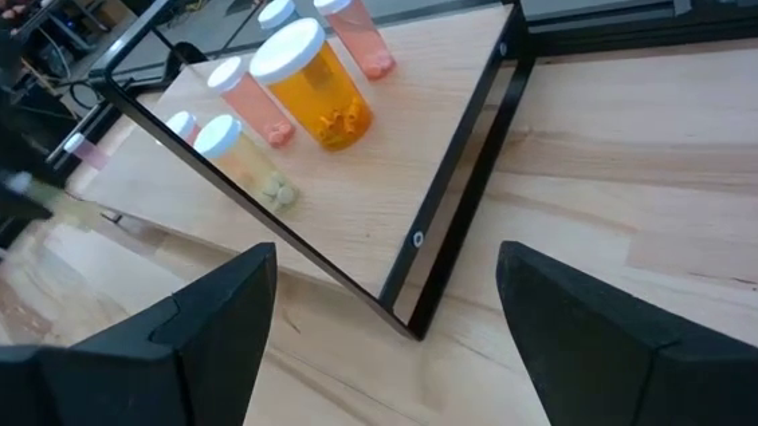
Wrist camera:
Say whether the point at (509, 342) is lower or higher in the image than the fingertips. Lower
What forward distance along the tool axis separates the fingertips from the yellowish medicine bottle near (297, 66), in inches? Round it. 5 in
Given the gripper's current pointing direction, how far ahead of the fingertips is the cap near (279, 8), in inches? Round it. 8 in
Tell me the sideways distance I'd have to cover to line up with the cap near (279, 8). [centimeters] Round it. Left 5 cm
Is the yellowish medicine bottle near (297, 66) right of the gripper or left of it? Left
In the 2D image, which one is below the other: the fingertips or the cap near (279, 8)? The fingertips
